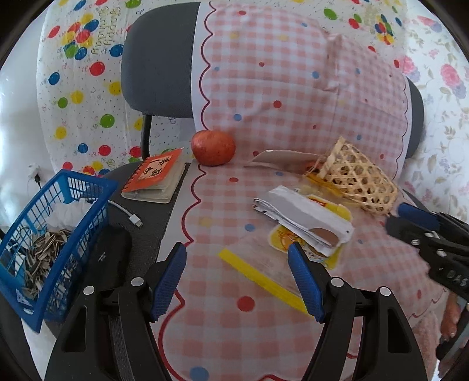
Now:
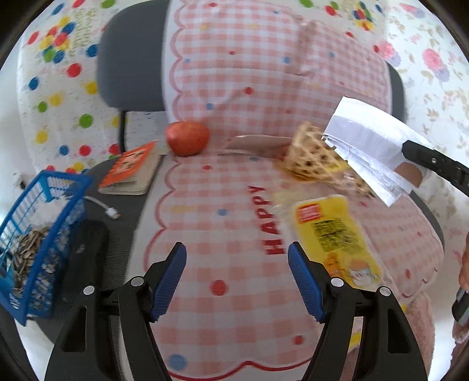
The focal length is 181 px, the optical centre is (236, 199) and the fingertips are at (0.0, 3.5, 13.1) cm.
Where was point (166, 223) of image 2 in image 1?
[192, 235]
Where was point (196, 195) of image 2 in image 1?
[222, 208]
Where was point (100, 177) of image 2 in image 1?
[124, 182]
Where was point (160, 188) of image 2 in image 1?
[186, 197]
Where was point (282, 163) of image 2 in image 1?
[307, 180]
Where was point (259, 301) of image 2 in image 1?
[283, 317]
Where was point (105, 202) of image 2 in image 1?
[128, 208]
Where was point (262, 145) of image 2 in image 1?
[288, 160]
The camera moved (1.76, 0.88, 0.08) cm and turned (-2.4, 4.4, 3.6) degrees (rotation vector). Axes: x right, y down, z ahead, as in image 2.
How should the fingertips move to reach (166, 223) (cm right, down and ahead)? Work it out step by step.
Same point in image 1: (192, 235)
Lens distortion: too large to triangulate
Estimated depth ≈ 19.2 cm
Right of the camera ≈ -7.8 cm
Down from the camera ≈ 2.7 cm
From the fingertips = (right, down, depth) − fingertips = (-7.8, 2.7, 19.2) − (0.0, 3.5, 13.1) = (-7.8, -0.8, 6.1) cm
Would closing now pinch that exact spot? no
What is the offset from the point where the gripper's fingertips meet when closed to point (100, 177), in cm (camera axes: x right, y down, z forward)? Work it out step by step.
Same point in image 1: (124, 182)
Lens distortion: too large to triangulate
Estimated depth ≈ 23.1 cm
Right of the camera ≈ -22.0 cm
Down from the camera ≈ -3.6 cm
From the fingertips = (right, down, depth) − fingertips = (-22.0, -3.6, 23.1) − (0.0, 3.5, 13.1) = (-22.0, -7.1, 10.0) cm
Would closing now pinch that exact spot? no
